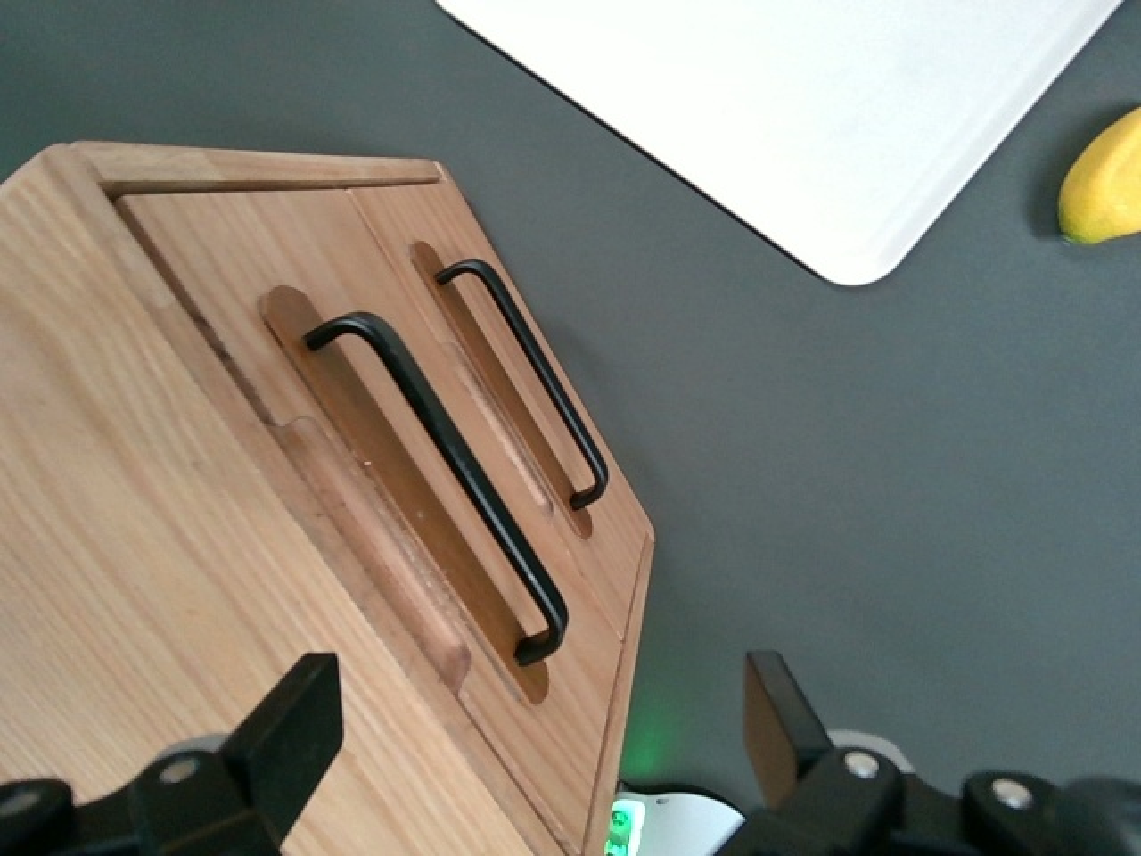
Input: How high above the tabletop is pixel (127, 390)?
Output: approx. 13.3 inches
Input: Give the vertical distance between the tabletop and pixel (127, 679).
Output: approx. 13.3 inches
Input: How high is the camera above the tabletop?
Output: approx. 20.3 inches
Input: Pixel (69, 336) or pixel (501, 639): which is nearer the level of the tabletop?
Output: pixel (501, 639)
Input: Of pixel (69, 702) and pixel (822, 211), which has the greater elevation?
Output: pixel (69, 702)
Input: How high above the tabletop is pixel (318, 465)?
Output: approx. 12.3 inches
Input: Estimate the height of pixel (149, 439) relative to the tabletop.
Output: approx. 13.3 inches
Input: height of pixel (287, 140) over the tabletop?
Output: approx. 0.0 inches
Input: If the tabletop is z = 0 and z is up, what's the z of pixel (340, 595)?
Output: approx. 13.3 inches
